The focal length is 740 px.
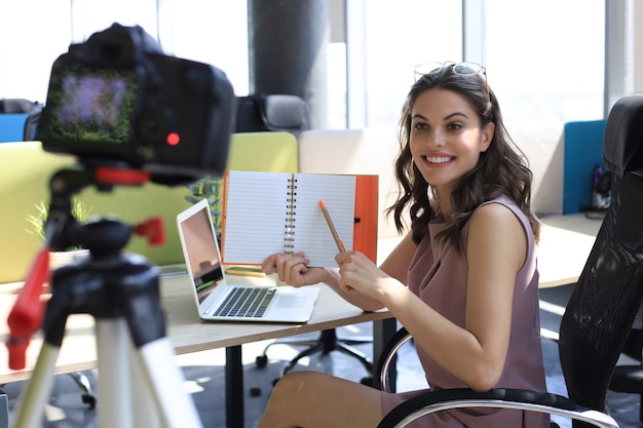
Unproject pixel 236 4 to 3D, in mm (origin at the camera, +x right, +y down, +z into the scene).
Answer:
(-914, -2261, 7953)

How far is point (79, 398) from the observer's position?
3014 mm

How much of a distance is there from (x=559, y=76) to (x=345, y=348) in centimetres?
275

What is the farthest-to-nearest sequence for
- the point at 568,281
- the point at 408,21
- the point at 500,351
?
the point at 408,21
the point at 568,281
the point at 500,351

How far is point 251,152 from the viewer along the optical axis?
2.77 metres

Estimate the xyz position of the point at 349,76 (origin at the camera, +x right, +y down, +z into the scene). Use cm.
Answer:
(29, -141, 755)

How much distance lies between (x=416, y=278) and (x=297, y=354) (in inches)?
63.2

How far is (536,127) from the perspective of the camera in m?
3.40

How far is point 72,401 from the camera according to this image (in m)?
2.98

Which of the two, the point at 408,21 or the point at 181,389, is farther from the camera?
the point at 408,21

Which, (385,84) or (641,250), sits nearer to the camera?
(641,250)

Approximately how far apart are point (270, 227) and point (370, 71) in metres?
6.01

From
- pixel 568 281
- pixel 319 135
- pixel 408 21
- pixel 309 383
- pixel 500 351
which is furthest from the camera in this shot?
pixel 408 21

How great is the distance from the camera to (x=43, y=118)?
0.73m

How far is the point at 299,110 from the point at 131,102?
4.60 meters

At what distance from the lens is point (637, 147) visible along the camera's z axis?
1.48 meters

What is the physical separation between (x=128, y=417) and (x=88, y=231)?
0.65ft

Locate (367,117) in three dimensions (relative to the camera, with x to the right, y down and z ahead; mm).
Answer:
(471, -995, 7594)

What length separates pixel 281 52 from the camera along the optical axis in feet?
20.0

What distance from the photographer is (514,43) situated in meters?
5.41

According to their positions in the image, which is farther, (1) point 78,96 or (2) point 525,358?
(2) point 525,358

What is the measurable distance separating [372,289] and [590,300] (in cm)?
47

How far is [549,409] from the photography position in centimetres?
128
